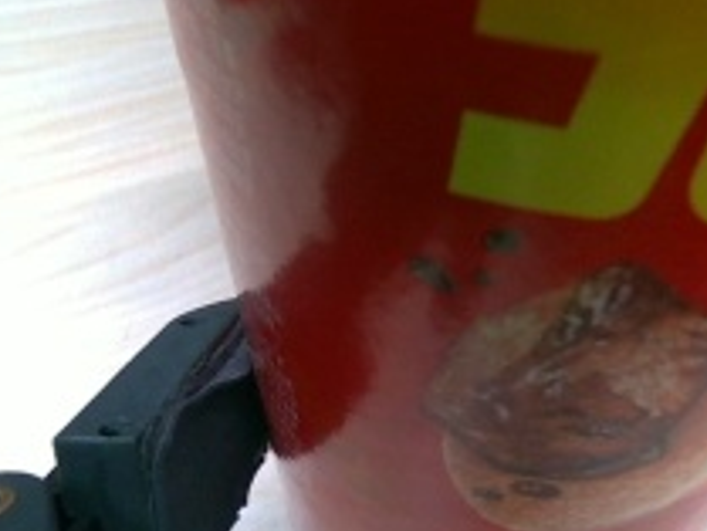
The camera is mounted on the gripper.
Operator: Pixel (89,383) and the can @ (576,211): distance?
Robot: 220 mm
Operator: Pixel (373,454) and pixel (55,170): distance?
Robot: 275 mm
Operator: Pixel (21,414) and pixel (99,11): distance?
Robot: 242 mm
Operator: Pixel (678,251) and pixel (390,451): distance?
Robot: 33 mm
Operator: Is pixel (373,454) located more distant from the camera compared to the can @ (576,211)? (Y/N)
Robot: Y
Operator: How much extra distance from the camera does pixel (89,383) have compared with pixel (678,251)?
Robot: 194 mm
Operator: Which of these is closer to the viewer: pixel (99,11) or pixel (390,451)?
Robot: pixel (390,451)
